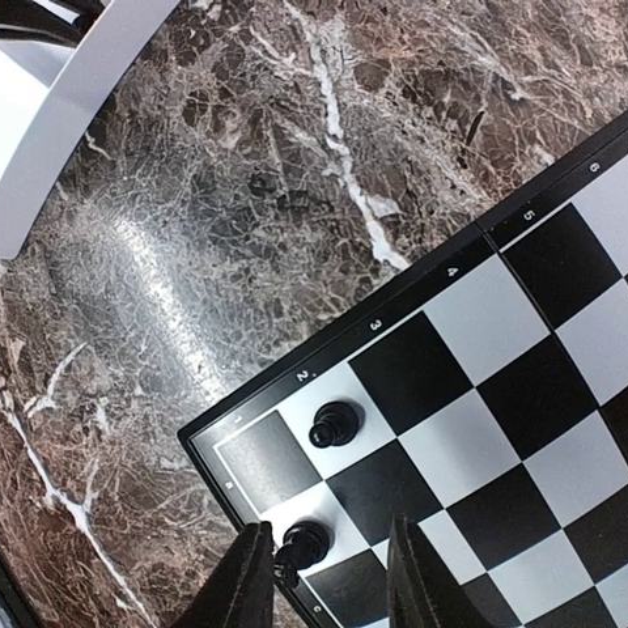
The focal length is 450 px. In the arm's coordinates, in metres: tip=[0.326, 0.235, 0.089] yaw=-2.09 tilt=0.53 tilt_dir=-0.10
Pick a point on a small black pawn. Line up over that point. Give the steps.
Small black pawn: at (334, 425)
Spot straight below the gripper: (370, 468)
Error right in the picture ~ -0.010 m
Error up in the picture ~ 0.017 m
Picture right, in the arm's axes = (cos(yaw), sin(yaw)) = (cos(-2.09), sin(-2.09)) = (-0.496, -0.868)
Picture up, in the arm's axes = (-sin(yaw), cos(yaw)) = (0.868, -0.496)
Move = error right * picture right + error up * picture up = -0.010 * (-0.496, -0.868) + 0.017 * (0.868, -0.496) = (0.020, 0.000) m
New position = tip + move = (0.326, 0.235) + (0.020, 0.000) = (0.346, 0.235) m
Distance to move = sqrt(0.020**2 + 0.000**2) = 0.02000 m
Lined up to begin with (within 0.02 m)? 0.02000 >= 0.02, so no
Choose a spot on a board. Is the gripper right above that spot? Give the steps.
Board: at (552, 382)
Spot straight below the gripper: (370, 468)
Error right in the picture ~ 0.063 m
Error up in the picture ~ 0.030 m
Picture right, in the arm's axes = (cos(yaw), sin(yaw)) = (cos(-2.09), sin(-2.09)) = (-0.496, -0.868)
Picture up, in the arm's axes = (-sin(yaw), cos(yaw)) = (0.868, -0.496)
Move = error right * picture right + error up * picture up = 0.063 * (-0.496, -0.868) + 0.030 * (0.868, -0.496) = (-0.005, -0.070) m
New position = tip + move = (0.326, 0.235) + (-0.005, -0.070) = (0.321, 0.165) m
Distance to move = sqrt((-0.005)**2 + (-0.070)**2) = 0.070 m
Lined up (within 0.02 m)? 0.070 >= 0.02, so no
